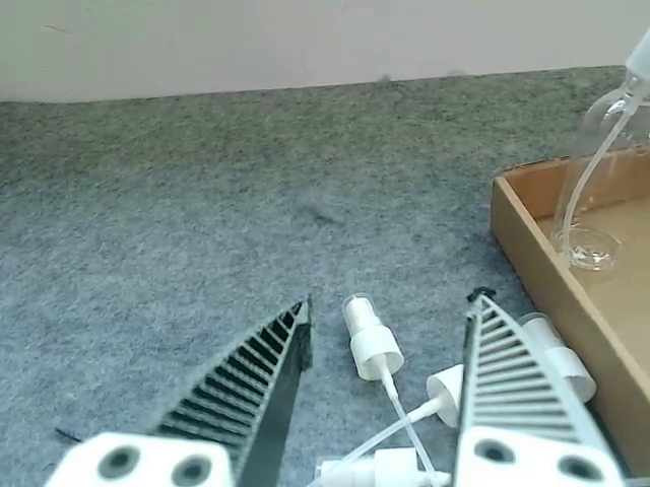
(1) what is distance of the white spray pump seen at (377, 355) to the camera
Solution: About 211 mm.
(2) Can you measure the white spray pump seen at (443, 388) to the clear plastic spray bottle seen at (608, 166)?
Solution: ~128 mm
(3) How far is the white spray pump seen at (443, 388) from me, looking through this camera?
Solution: The camera is 195 mm from the white spray pump seen at (443, 388).
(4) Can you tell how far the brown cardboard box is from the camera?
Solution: Looks like 204 mm.
